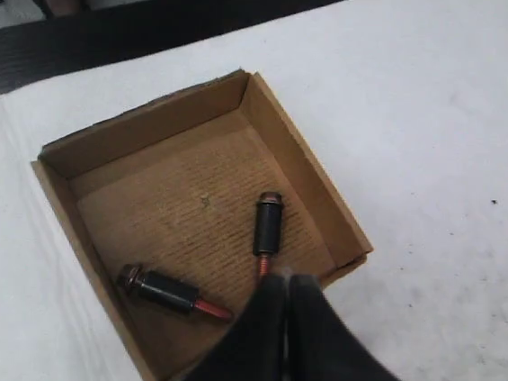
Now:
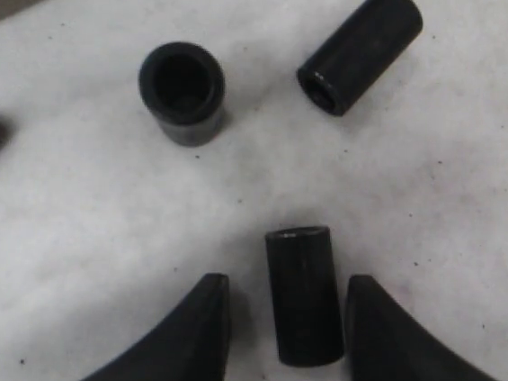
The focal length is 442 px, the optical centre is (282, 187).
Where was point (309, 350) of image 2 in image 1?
out of view
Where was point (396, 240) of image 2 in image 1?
out of view
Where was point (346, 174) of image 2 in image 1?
out of view
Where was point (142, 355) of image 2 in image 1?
on the gripper
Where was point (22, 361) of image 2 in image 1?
out of view
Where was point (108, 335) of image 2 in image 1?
out of view
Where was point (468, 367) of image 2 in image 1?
on the gripper
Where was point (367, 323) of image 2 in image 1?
on the gripper
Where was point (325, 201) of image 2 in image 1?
out of view
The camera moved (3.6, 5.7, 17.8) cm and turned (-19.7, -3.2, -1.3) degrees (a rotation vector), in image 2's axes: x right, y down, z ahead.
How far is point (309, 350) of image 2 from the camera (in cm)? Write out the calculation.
Same point in image 1: out of view, so can't triangulate
Estimated depth ≈ 11.1 cm
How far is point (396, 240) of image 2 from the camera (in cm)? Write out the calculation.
Same point in image 1: out of view, so can't triangulate
Estimated depth ≈ 13.1 cm
